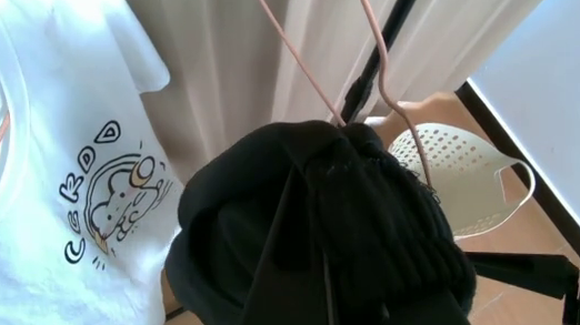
Input: how far between the surface at <13, 155> and the surface at <169, 118>
[A] 0.42m
[B] 0.20m
[C] 0.89m
Output: [A]
Input: how far is the surface at <511, 183> from the surface at <333, 92> in real life
[A] 0.25m
[B] 0.98m
[C] 0.50m
[D] 1.95m
Output: [B]
Input: If I'm looking through this camera, how far away is the surface at <333, 92>?
[A] 0.53m
[B] 1.01m
Output: [B]
Input: What depth would a depth sensor at the camera report for the surface at <135, 151>?
[A] 0.50m
[B] 0.99m
Output: [A]
Input: Distance between the surface at <135, 151> and the surface at <60, 81> please
[A] 0.07m
[B] 0.25m
[C] 0.11m
[D] 0.16m
Output: [D]
Input: The surface at <169, 118> is how far from the camera?
[A] 0.72m
[B] 1.09m
Output: [A]
Input: Which of the surface at <490, 100> or the surface at <13, 155> is the shorter distance from the camera?
[A] the surface at <13, 155>
[B] the surface at <490, 100>
Output: [A]
Input: Compared to the surface at <60, 81>, how much farther from the lens is the surface at <511, 183>?
[A] 1.77m
[B] 1.14m
Output: [B]
